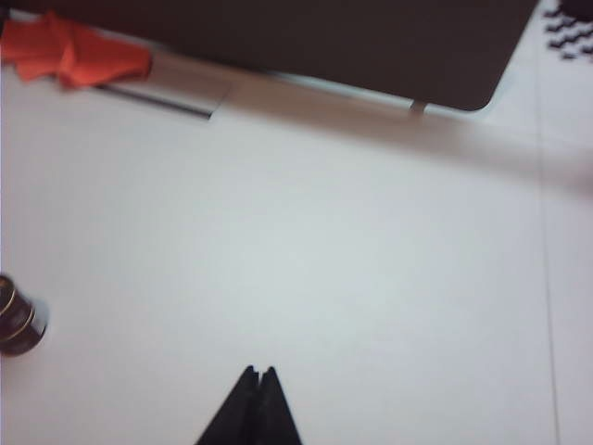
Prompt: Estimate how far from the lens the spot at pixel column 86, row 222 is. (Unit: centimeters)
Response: 54.4 cm.

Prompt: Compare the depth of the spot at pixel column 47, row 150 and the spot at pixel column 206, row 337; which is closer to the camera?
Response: The spot at pixel column 206, row 337.

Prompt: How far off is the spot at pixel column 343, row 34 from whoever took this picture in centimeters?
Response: 63.2 cm.

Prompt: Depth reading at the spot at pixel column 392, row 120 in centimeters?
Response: 69.9 cm.

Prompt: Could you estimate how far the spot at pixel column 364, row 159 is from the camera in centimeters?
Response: 63.9 cm.

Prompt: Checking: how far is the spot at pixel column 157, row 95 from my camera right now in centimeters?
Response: 71.1 cm.

